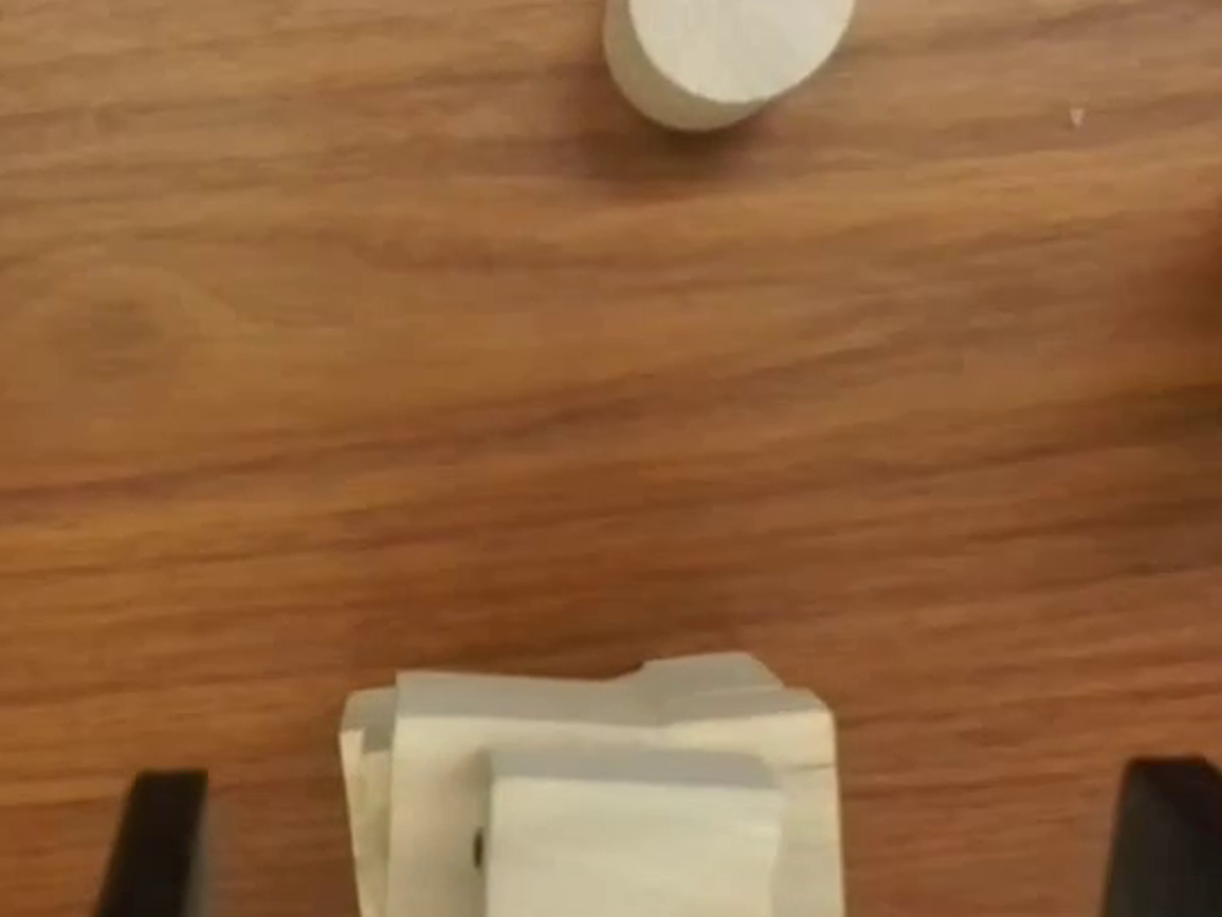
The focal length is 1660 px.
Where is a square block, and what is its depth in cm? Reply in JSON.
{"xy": [634, 827], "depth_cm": 17.2}
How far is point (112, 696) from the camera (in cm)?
26.4
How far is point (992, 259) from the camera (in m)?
0.245
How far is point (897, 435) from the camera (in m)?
0.250
